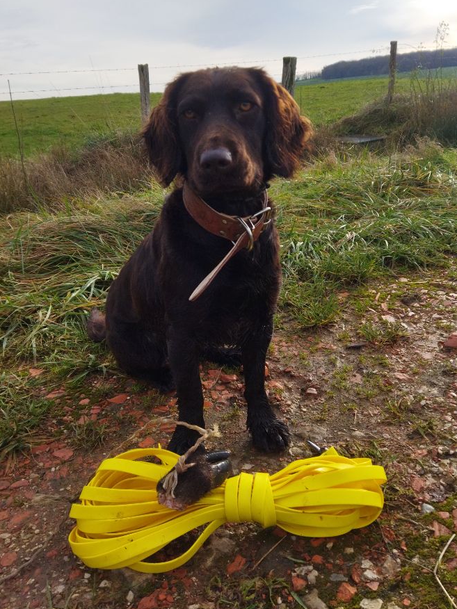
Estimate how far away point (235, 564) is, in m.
0.547
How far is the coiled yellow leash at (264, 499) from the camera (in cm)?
55.3
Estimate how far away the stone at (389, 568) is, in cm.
52.7
